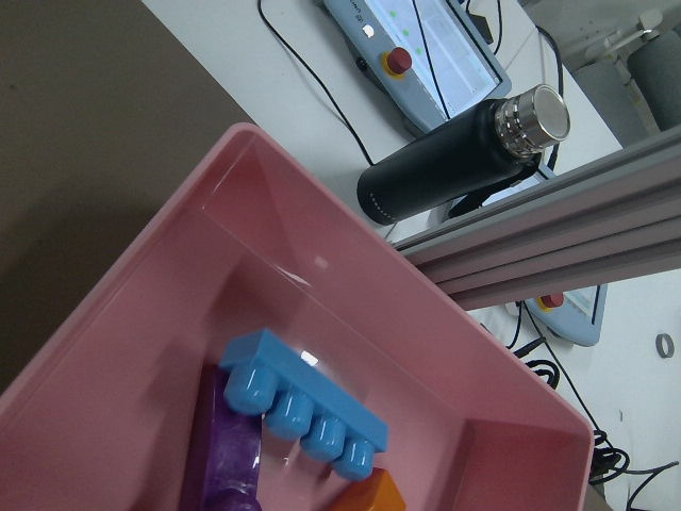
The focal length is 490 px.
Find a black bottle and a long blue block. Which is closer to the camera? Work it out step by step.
Black bottle: pixel (491, 144), depth ≈ 41.8 cm
Long blue block: pixel (272, 383), depth ≈ 28.7 cm
Compare the depths: 28.7 < 41.8
Closer to the camera: long blue block
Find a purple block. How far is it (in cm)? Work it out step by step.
Location: (223, 457)
Edge pixels: (192, 438), (260, 438)
Size in the image = 260 - 192 = 68 px
Actual size ≈ 4.1 cm
Depth = focal length × actual size / size in the image = 490 × 4.1 / 68 = 29.5 cm
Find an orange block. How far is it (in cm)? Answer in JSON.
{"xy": [375, 494], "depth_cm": 32.7}
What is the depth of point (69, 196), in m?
0.296
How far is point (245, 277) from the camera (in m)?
0.342
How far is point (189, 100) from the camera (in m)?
0.357
